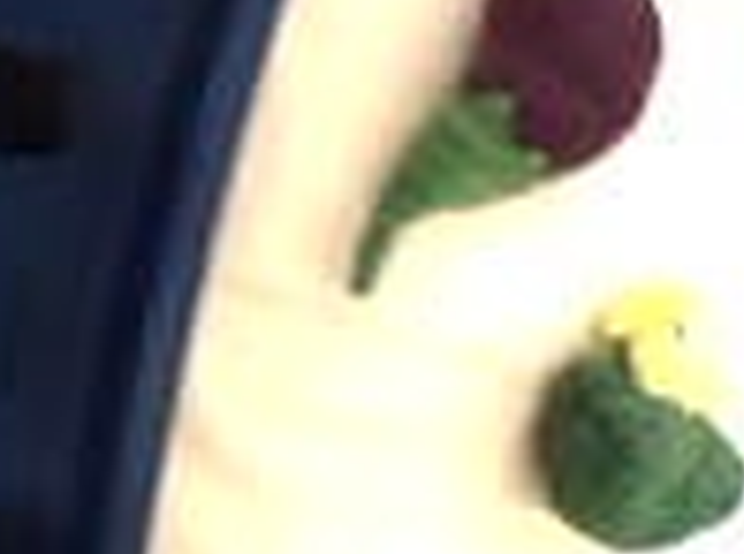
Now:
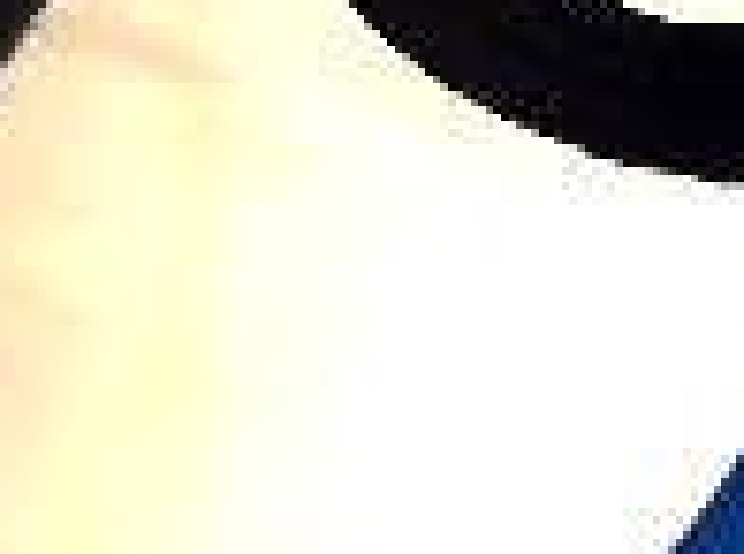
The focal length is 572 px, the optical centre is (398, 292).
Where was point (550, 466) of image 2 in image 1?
out of view
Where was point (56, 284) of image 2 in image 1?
[412, 521]
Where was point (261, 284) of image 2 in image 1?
[516, 523]
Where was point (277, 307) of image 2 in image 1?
[521, 536]
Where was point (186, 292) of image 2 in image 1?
[480, 528]
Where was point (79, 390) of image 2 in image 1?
out of view
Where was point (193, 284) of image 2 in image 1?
[484, 523]
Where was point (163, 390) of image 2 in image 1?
out of view
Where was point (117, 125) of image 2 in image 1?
[462, 434]
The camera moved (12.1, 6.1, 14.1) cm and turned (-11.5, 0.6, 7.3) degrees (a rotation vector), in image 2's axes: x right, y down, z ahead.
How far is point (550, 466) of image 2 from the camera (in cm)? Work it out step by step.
Match in image 1: out of view, so can't triangulate
Depth ~ 26.1 cm
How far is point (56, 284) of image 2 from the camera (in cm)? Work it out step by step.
Match in image 1: (412, 521)
Lens distortion: too large to triangulate
Depth ~ 16.1 cm
